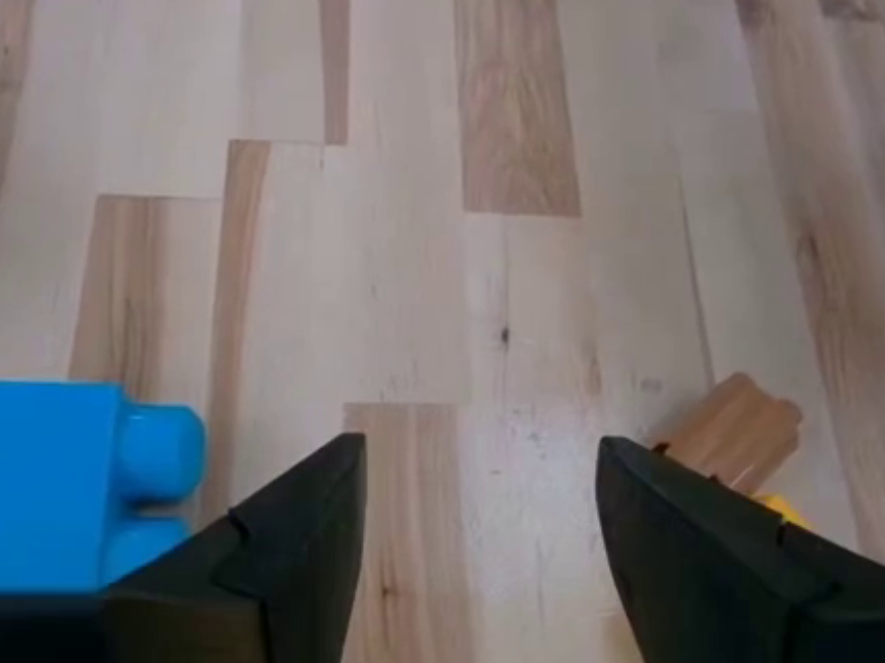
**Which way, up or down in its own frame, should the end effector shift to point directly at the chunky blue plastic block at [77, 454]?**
down

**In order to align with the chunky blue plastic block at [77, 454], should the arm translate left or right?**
left

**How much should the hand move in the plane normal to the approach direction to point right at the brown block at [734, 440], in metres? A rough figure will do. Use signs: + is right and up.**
0.08, -0.04

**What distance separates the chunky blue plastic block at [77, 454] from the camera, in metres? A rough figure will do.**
0.17

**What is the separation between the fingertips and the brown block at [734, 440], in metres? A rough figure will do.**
0.13

